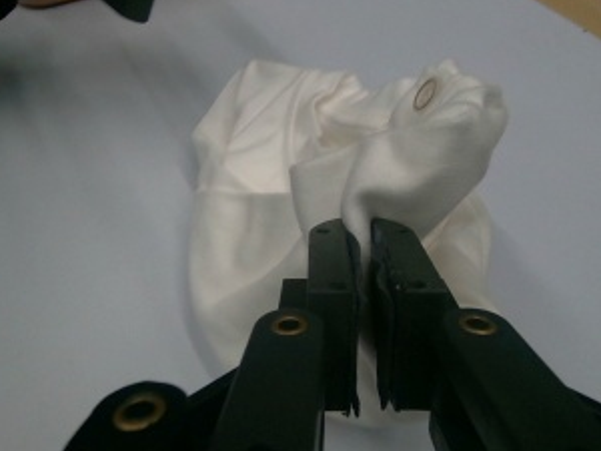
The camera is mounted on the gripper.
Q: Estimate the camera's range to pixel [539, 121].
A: 29.4 centimetres
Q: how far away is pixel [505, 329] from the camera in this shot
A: 6.7 centimetres
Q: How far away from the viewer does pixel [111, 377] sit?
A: 20.5 centimetres
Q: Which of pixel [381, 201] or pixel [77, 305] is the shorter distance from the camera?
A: pixel [381, 201]
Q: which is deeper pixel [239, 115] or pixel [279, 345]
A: pixel [239, 115]
